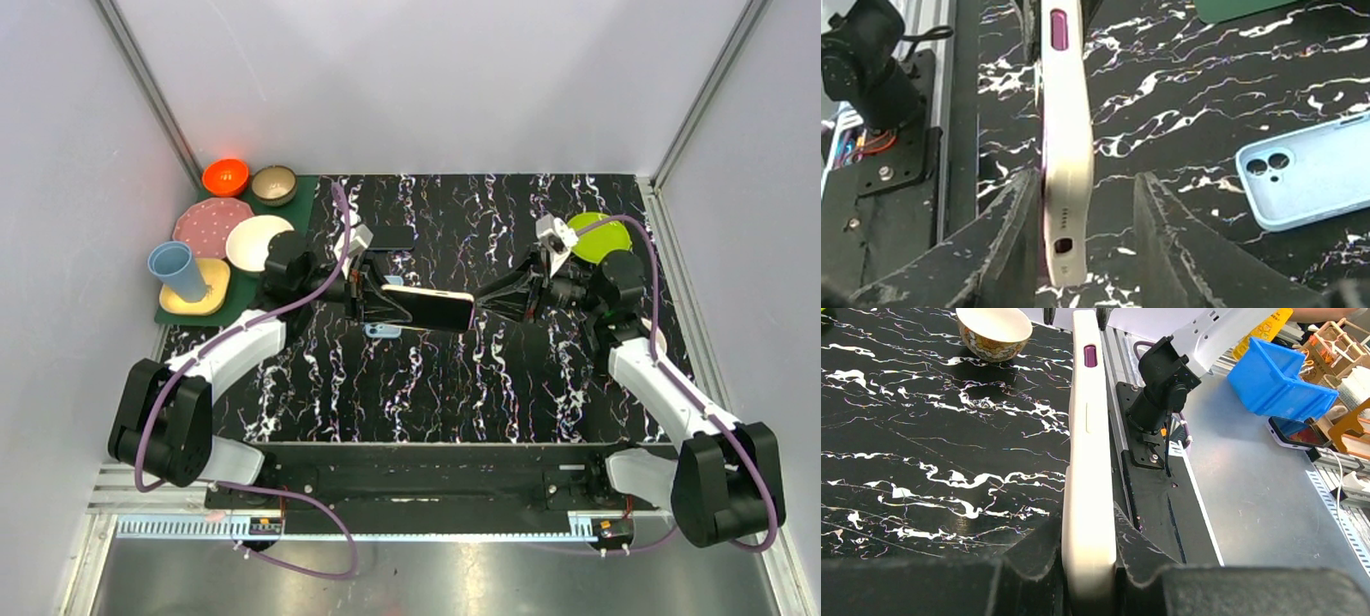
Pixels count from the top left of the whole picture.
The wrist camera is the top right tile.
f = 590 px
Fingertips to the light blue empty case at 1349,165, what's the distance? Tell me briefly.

Distance is 34.8 centimetres.

